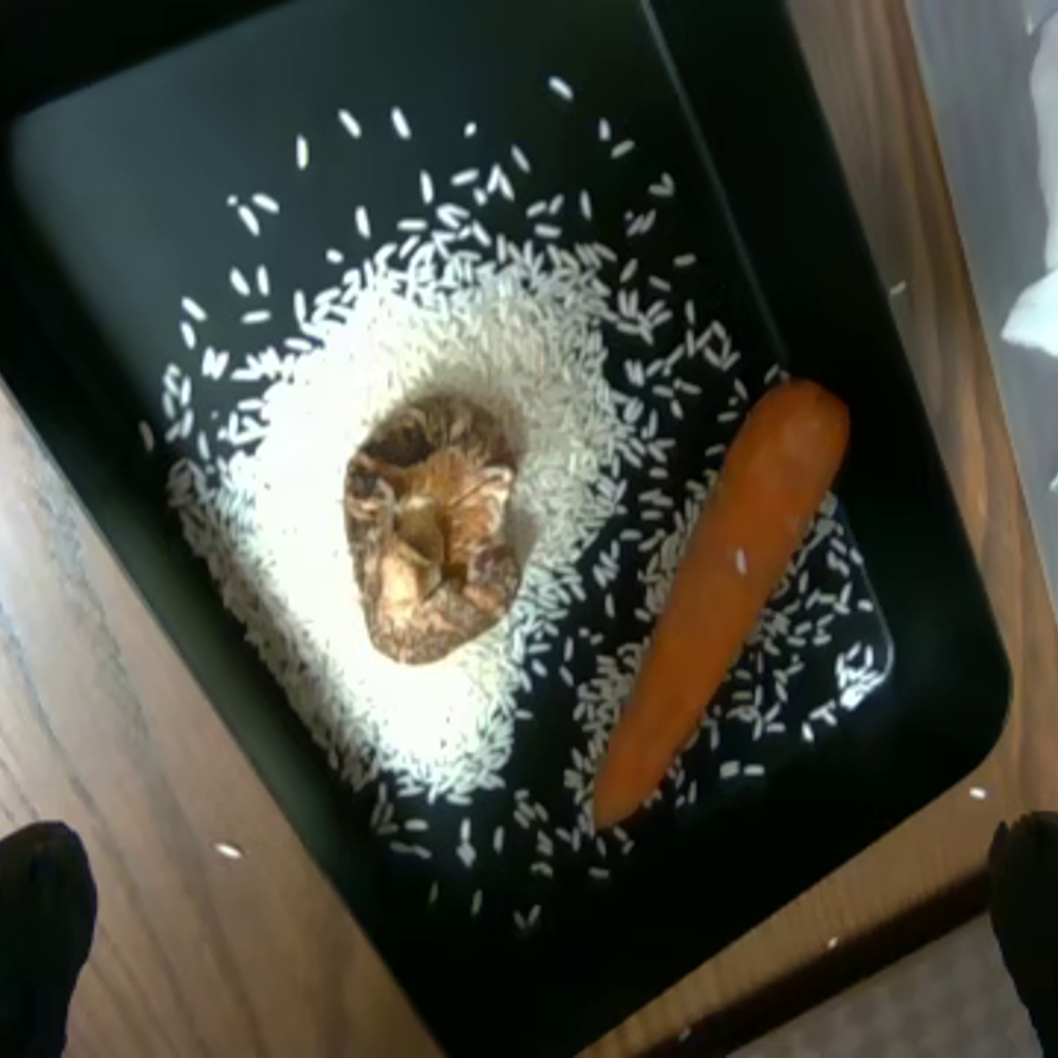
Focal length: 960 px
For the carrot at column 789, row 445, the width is 0.9 inches.
